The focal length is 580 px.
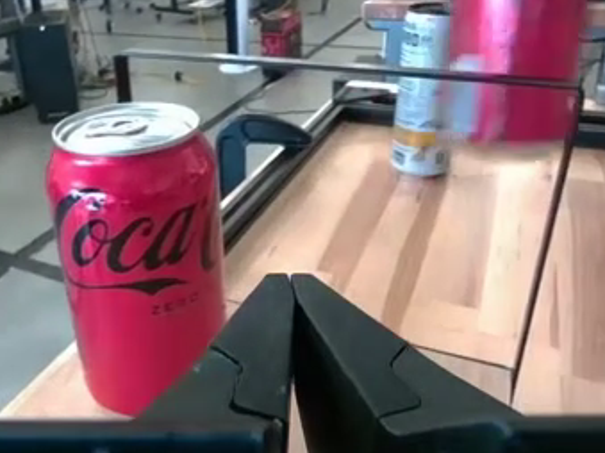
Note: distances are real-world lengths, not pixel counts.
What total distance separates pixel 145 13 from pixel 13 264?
171.32 inches

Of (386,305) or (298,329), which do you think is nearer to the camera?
(298,329)

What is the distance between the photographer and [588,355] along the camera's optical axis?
14.10 inches

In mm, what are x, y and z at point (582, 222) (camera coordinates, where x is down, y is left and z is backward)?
(-4, -229, -504)

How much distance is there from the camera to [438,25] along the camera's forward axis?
498 mm

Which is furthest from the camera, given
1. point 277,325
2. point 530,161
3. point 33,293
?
point 33,293

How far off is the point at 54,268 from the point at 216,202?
1.944 m

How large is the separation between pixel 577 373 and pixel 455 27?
0.204 metres

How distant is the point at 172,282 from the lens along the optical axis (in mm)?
210

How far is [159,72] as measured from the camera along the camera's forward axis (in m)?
4.151

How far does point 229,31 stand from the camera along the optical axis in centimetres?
404.9

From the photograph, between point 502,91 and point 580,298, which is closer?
point 502,91

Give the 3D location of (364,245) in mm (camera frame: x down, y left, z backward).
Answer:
(14, -47, -464)

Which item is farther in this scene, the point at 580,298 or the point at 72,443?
the point at 580,298

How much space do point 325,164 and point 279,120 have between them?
6.6cm

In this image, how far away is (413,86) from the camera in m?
0.538

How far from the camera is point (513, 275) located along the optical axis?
17.01 inches

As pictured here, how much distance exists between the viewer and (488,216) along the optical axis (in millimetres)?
508

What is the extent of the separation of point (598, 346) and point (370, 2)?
1.454 meters

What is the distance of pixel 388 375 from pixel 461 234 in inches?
16.94

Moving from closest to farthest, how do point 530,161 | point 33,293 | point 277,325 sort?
point 277,325 < point 530,161 < point 33,293

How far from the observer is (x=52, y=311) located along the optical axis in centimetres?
176.0

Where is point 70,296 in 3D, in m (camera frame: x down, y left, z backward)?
(0.028, 0.092, -0.221)
